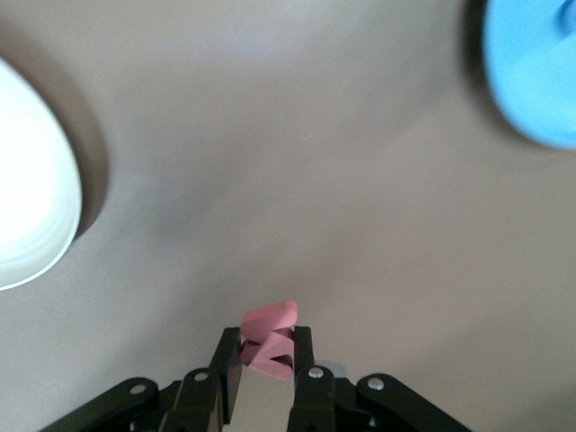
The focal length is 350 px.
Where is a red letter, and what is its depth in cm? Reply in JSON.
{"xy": [267, 348], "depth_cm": 14.9}
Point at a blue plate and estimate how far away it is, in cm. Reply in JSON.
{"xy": [533, 72], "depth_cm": 25.2}
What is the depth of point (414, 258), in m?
0.32
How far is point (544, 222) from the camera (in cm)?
32.0
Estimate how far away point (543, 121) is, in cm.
25.9
